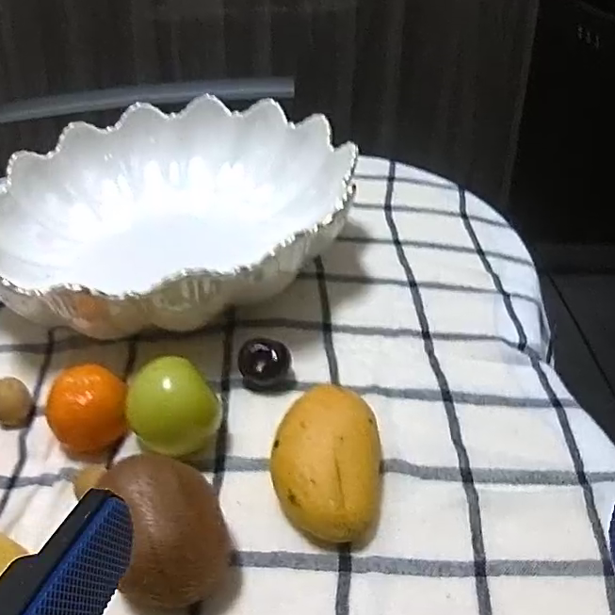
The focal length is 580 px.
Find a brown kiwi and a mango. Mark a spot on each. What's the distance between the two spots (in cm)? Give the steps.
Brown kiwi: pixel (170, 540), depth ≈ 19.5 cm
Mango: pixel (326, 460), depth ≈ 24.4 cm
Difference in the image plane ≈ 5.8 cm
Depth difference = 24.4 − 19.5 = 4.9 cm
Distance = √(difference in the image plane² + depth difference²) = √(5.8² + 4.9²) = 7.6 cm
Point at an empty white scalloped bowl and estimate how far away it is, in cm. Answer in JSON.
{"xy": [166, 216], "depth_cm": 45.3}
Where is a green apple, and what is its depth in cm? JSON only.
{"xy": [170, 402], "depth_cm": 25.7}
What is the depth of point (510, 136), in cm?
102.4
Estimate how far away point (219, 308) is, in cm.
31.6
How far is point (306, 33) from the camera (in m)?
0.874
